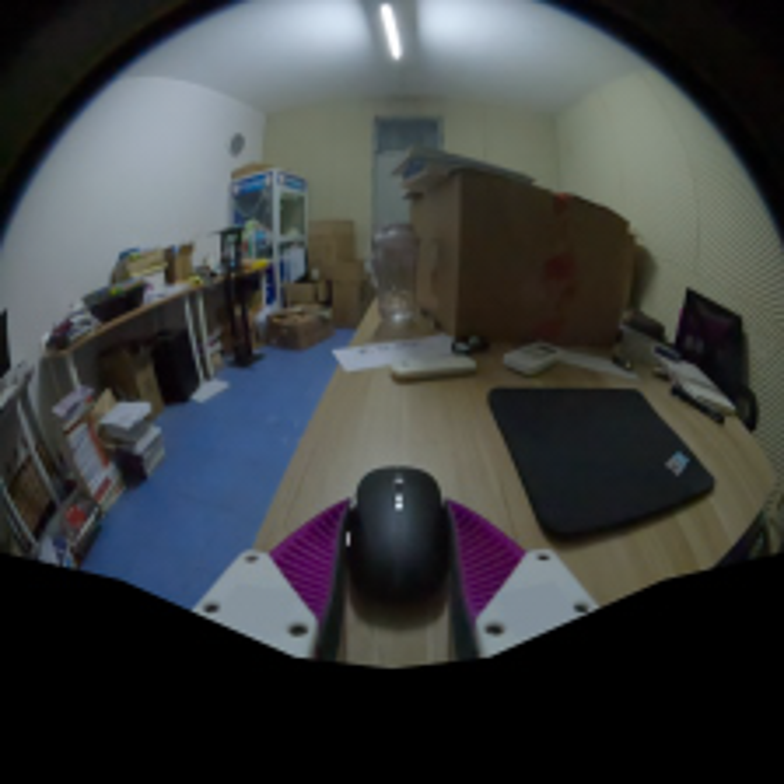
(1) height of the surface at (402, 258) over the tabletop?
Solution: Its height is 0.136 m.
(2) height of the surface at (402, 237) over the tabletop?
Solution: Its height is 0.178 m.
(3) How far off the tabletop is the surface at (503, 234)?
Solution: Its height is 0.196 m.
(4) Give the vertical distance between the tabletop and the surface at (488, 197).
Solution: Its height is 0.258 m.
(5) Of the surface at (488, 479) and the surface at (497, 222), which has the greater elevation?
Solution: It's the surface at (497, 222).
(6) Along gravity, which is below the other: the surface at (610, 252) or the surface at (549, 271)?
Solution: It's the surface at (549, 271).
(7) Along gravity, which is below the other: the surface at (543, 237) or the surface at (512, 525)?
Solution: It's the surface at (512, 525).
